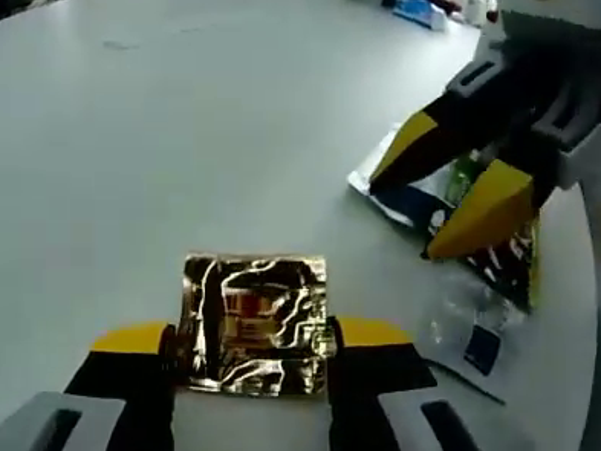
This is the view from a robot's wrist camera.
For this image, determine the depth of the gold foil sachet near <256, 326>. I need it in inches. 4.9
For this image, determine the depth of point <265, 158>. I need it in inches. 8.6
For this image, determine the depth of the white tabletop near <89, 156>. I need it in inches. 7.3
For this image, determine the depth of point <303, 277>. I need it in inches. 5.4
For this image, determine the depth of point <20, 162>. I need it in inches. 6.5
